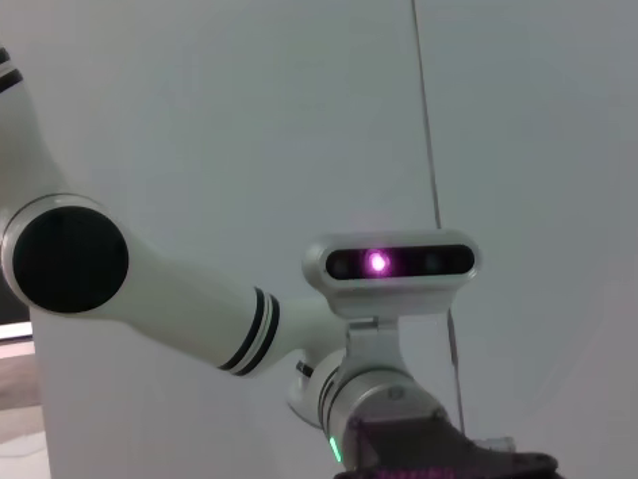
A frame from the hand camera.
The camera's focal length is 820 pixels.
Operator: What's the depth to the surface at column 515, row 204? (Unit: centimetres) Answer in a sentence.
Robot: Seen from the camera, the surface at column 515, row 204 lies at a depth of 76.6 cm.
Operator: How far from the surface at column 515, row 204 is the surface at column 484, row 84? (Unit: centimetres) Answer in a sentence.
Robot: The Euclidean distance from the surface at column 484, row 84 to the surface at column 515, row 204 measures 11.8 cm.
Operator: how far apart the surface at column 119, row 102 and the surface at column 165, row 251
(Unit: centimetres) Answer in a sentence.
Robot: The vector from the surface at column 119, row 102 to the surface at column 165, row 251 has a length of 14.5 cm.
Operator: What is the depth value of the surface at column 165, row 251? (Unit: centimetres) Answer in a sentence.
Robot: The photo places the surface at column 165, row 251 at a depth of 77.8 cm.
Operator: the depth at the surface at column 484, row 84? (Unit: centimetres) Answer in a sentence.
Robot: The z-distance from the camera to the surface at column 484, row 84 is 76.3 cm.
